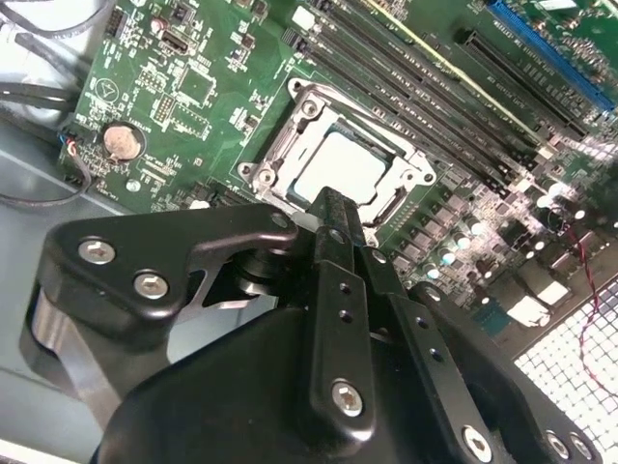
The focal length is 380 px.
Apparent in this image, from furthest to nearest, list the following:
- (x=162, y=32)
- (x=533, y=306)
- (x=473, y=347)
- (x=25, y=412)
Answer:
(x=533, y=306)
(x=162, y=32)
(x=25, y=412)
(x=473, y=347)

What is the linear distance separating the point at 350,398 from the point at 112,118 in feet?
0.707

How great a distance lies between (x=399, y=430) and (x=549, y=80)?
0.218 meters

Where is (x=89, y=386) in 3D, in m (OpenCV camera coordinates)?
(-0.038, 0.027, 0.066)

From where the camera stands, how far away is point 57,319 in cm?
7.0

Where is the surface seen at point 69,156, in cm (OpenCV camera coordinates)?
(-14.4, -4.4, 22.8)

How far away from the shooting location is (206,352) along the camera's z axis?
0.068 meters

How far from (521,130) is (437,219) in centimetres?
7.0

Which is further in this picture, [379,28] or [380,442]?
[379,28]

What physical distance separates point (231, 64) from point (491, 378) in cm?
18.9

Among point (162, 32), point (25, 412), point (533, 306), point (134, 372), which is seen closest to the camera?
point (134, 372)

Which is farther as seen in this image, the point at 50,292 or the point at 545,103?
the point at 545,103

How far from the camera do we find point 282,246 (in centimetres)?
10.9

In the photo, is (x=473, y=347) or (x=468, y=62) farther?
(x=468, y=62)

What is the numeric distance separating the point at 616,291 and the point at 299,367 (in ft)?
0.781

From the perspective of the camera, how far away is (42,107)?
22.4cm

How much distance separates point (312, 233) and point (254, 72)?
4.85 inches

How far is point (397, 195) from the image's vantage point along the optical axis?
0.779 feet

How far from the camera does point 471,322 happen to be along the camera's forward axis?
0.111m

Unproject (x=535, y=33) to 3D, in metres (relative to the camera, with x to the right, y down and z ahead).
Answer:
(0.113, -0.097, 0.187)

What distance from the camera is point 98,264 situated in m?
0.068

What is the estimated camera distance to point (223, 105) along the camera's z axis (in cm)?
21.5

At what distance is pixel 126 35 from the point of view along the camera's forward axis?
0.198 metres
